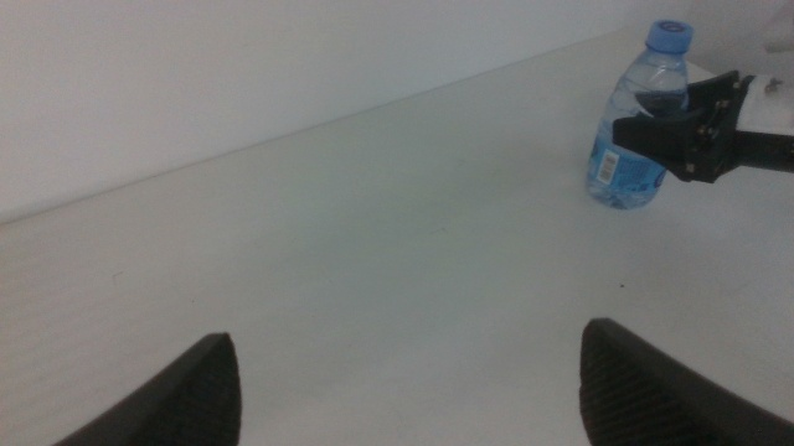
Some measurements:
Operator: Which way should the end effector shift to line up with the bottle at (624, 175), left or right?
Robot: That's right.
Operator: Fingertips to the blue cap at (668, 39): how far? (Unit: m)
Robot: It measures 0.419 m.
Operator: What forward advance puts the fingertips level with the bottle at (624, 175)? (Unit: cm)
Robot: 38.4 cm.
